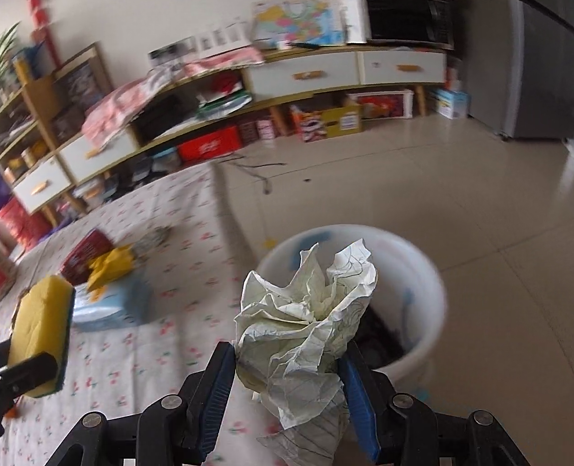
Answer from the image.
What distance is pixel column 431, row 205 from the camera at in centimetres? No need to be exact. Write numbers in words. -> seventy-seven centimetres
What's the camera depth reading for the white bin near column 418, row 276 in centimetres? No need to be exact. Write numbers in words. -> twenty-eight centimetres
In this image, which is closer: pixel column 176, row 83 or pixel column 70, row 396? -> pixel column 70, row 396
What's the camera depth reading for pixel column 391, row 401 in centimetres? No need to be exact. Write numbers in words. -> seven centimetres
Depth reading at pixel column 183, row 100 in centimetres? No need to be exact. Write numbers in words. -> one hundred seventeen centimetres
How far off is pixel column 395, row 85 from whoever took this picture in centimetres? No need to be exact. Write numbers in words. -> one hundred nineteen centimetres
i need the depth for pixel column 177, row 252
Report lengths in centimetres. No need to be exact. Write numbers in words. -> thirty-two centimetres
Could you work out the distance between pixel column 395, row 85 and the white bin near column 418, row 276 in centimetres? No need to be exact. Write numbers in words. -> one hundred twenty-eight centimetres
